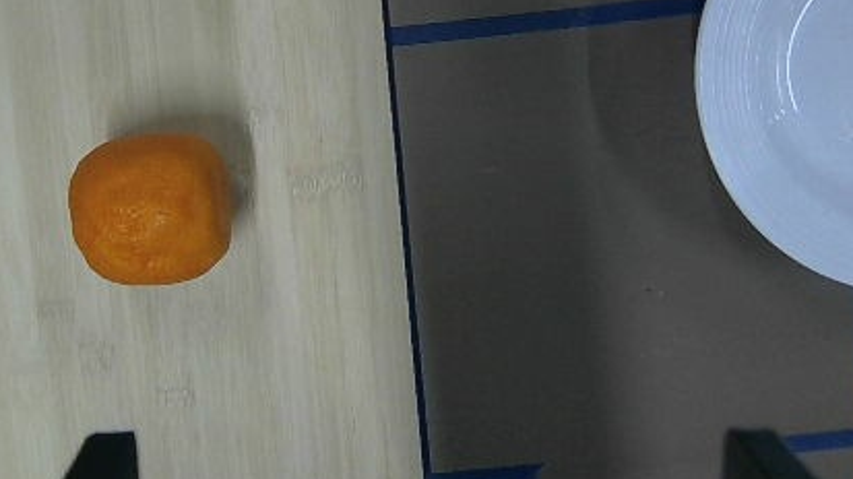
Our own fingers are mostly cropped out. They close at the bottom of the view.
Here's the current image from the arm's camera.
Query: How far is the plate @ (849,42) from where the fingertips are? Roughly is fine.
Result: My estimate: 409 millimetres.
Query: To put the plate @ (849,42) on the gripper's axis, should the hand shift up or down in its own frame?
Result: You'd move up.
